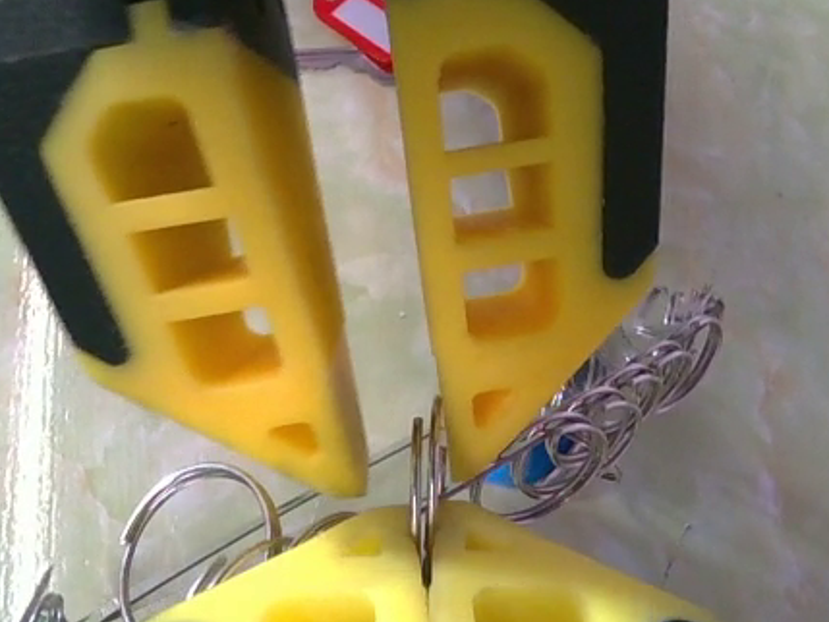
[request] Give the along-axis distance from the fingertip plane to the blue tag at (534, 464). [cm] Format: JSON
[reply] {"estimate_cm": 11.2}
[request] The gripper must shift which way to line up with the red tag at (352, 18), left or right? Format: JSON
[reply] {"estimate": "left"}
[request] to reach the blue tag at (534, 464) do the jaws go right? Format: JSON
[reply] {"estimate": true}
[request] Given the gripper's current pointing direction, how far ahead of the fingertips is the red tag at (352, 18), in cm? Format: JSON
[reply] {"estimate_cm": 22.6}
